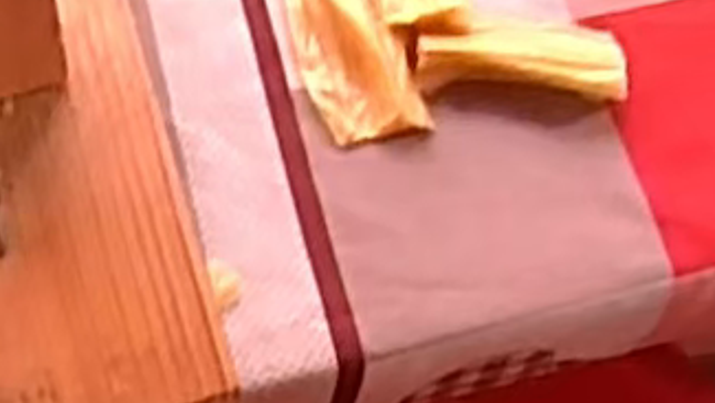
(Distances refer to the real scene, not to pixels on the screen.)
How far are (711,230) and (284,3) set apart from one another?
0.391 feet

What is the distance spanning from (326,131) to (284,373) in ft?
0.21

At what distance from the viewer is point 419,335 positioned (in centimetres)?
31.8

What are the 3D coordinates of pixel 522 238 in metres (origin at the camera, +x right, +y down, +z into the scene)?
(0.039, 0.009, 0.331)

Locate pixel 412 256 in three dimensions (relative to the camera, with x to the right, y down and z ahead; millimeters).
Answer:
(13, 13, 327)

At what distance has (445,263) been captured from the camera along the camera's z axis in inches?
12.88

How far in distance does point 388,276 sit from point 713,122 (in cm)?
9.1

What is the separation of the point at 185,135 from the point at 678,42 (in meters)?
0.13

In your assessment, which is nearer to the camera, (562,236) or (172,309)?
(172,309)

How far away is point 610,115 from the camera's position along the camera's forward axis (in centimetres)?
34.9

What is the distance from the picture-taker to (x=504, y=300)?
32.3cm

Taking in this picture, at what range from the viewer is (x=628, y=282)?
12.86 inches

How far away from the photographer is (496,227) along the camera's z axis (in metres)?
0.33

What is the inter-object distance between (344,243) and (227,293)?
31 millimetres

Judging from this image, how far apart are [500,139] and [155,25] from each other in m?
0.09

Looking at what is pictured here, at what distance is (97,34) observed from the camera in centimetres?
30.0

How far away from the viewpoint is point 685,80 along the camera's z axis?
1.160 ft

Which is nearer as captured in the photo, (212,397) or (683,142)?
(212,397)

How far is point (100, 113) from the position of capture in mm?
292

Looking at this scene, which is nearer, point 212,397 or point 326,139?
point 212,397

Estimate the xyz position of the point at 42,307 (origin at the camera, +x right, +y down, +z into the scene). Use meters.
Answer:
(-0.061, 0.021, 0.270)
